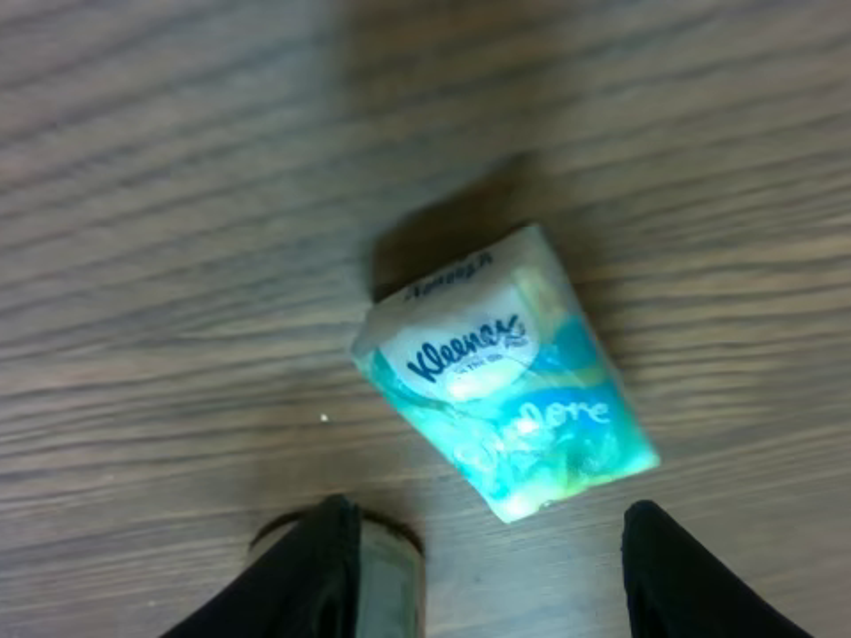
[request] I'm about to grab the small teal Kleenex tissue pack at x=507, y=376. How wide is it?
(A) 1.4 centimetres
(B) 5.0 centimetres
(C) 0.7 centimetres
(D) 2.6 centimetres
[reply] (B) 5.0 centimetres
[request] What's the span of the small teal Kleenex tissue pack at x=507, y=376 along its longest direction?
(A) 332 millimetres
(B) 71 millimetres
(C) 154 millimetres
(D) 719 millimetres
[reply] (B) 71 millimetres
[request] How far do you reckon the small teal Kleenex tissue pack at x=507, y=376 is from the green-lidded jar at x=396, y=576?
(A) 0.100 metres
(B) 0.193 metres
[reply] (A) 0.100 metres
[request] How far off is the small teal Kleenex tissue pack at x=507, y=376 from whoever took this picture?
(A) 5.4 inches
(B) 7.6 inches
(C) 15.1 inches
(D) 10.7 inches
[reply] (A) 5.4 inches
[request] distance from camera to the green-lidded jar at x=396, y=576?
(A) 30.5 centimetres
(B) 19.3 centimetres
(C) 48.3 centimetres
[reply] (B) 19.3 centimetres
